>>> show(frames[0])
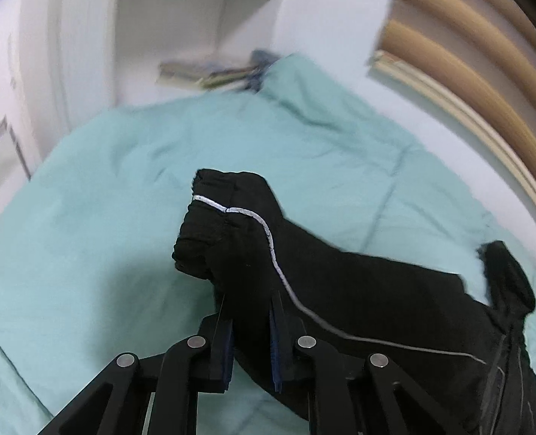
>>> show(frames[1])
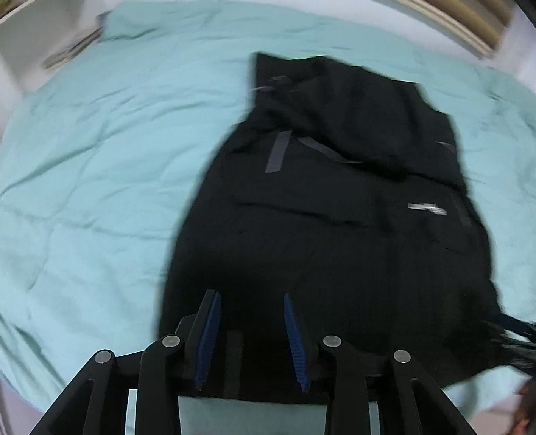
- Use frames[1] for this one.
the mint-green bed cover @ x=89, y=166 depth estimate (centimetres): 29.3
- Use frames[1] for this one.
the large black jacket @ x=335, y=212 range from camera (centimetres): 25.4
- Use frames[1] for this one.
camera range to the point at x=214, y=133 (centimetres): 30.9
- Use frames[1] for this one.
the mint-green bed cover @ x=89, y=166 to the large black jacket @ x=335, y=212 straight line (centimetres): 37.9
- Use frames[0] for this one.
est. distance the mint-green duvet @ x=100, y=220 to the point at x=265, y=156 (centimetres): 24.3
